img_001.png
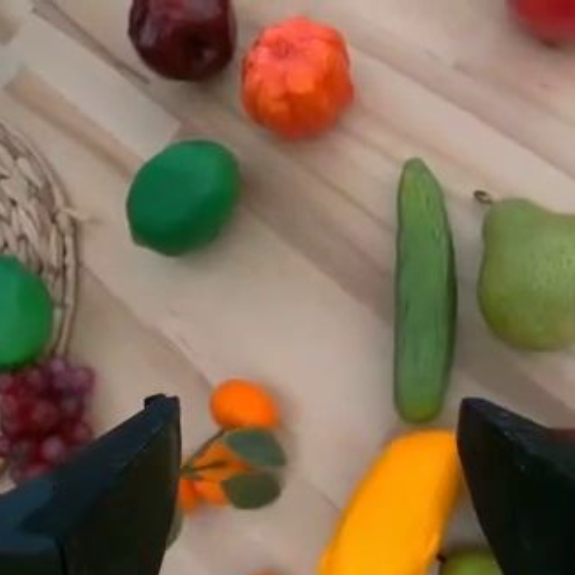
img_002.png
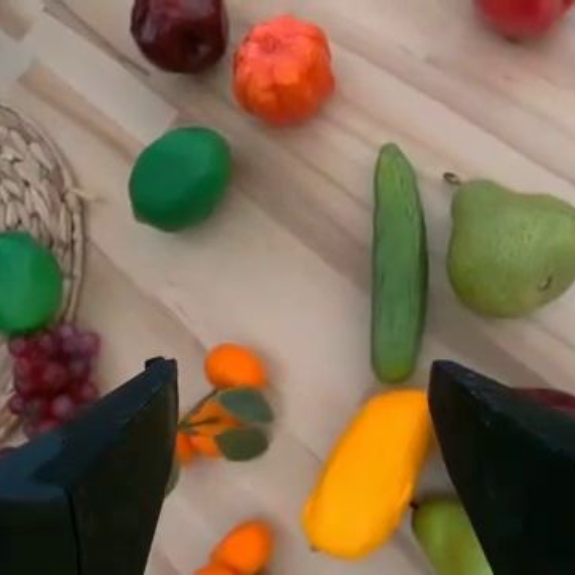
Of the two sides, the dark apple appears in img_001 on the left.
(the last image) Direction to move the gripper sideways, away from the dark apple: right.
